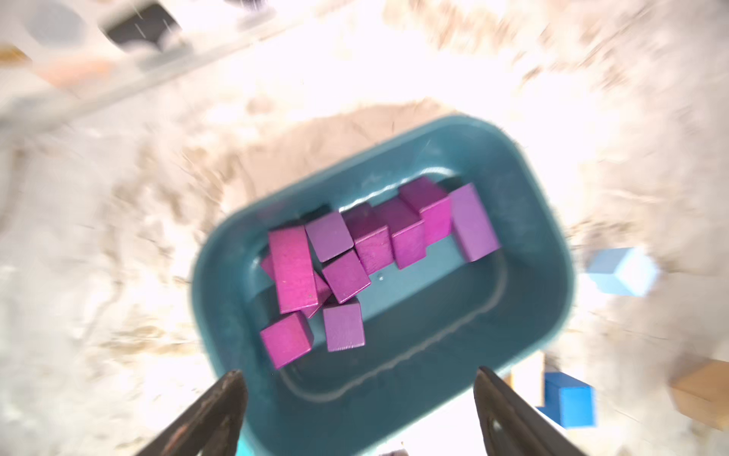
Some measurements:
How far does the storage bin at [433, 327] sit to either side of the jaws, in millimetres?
right 64 millimetres

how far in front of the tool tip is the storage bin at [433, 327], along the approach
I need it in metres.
0.105 metres

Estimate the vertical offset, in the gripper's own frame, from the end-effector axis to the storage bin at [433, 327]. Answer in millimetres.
down 82 millimetres

